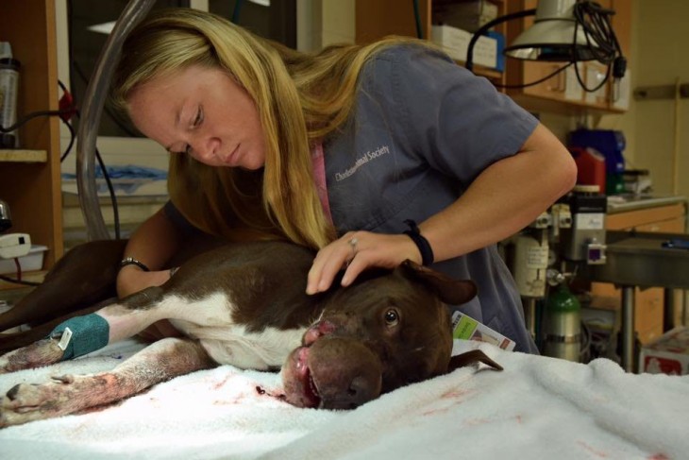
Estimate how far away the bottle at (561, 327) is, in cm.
268.8
